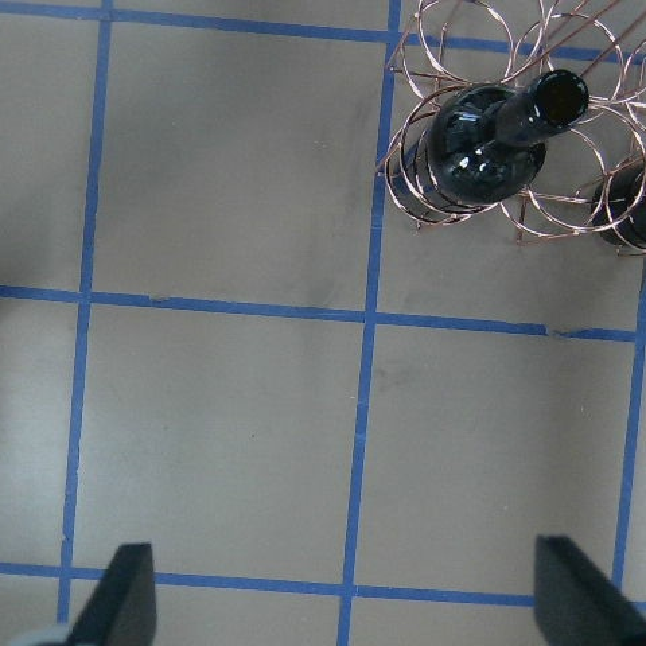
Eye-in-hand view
how about the bottle at x=477, y=154, up or down from the gripper's centerline in the gripper cam?
up
Does the end effector need a leftward or rightward shift to align with the bottle at x=477, y=154?
right
Distance from the jaw tips to the bottle at x=477, y=154 along the approach axis (centimeters)? Leave out the unit.
20.7
